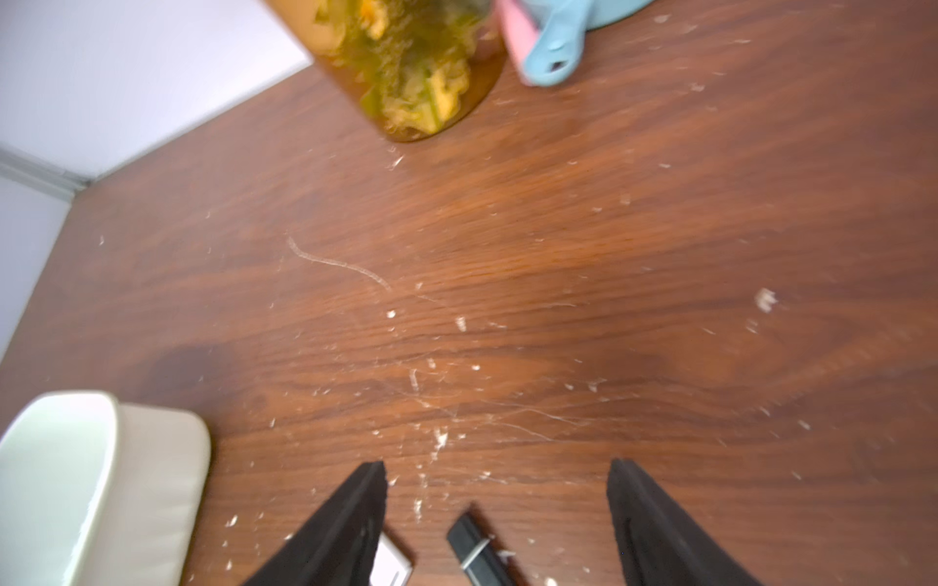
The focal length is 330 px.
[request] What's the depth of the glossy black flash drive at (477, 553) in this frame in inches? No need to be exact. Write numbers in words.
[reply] seven inches
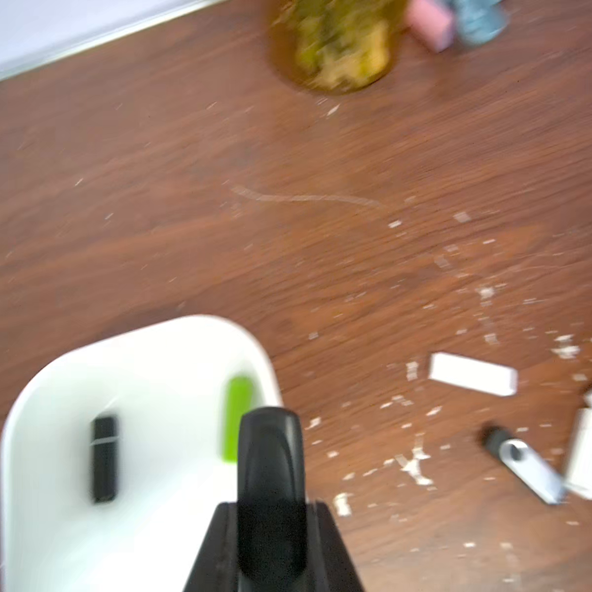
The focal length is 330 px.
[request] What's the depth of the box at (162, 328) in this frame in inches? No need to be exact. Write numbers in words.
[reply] nine inches
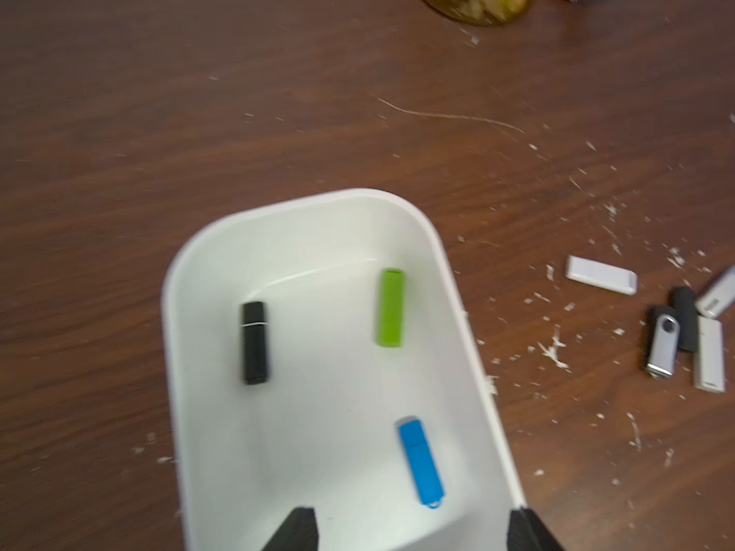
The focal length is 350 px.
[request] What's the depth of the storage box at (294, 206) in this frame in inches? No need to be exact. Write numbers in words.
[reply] nine inches
